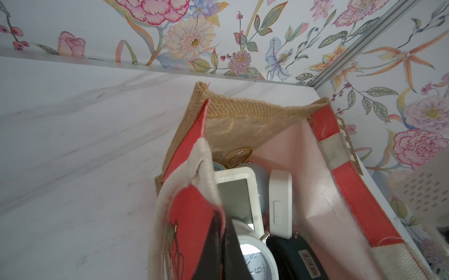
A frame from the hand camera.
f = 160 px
**Question:** How far from the tips of my gripper is the woven white handle at pixel 194,165?
**Answer:** about 38mm

